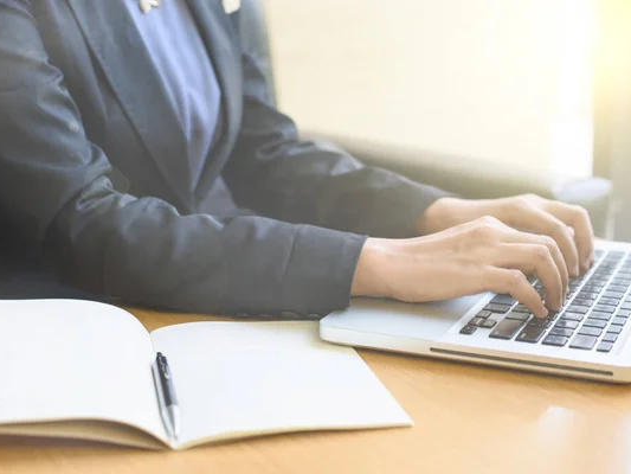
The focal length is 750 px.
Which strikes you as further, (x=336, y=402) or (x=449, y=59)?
(x=449, y=59)

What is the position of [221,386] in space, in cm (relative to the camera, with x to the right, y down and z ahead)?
(-6, 10, 50)

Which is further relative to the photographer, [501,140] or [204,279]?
[501,140]

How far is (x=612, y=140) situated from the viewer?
129 centimetres

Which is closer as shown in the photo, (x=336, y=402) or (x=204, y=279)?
(x=336, y=402)

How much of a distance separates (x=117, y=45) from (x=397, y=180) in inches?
13.5

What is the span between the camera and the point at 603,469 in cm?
40

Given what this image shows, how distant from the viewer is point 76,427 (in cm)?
43

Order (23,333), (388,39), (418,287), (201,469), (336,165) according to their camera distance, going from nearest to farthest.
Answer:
(201,469)
(23,333)
(418,287)
(336,165)
(388,39)

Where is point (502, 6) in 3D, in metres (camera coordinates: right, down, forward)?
(0.29, -0.35, 1.15)

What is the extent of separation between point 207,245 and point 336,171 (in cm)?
30

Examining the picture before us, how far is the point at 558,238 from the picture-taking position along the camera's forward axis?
713 mm

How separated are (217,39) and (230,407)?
0.57m

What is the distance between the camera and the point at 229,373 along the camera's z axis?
0.52 meters

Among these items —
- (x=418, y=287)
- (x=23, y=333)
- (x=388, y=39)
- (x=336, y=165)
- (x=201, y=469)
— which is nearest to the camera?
(x=201, y=469)

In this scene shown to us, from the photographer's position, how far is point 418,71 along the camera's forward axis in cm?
116

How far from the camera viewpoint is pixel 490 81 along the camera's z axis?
3.88 feet

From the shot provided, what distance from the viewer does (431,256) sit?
63 centimetres

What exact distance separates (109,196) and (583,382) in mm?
445

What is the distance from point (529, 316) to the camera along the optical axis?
0.58 meters

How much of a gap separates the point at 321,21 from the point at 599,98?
53cm

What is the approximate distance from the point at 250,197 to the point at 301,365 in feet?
1.64

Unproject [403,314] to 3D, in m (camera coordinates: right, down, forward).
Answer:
(0.07, 0.06, 0.60)
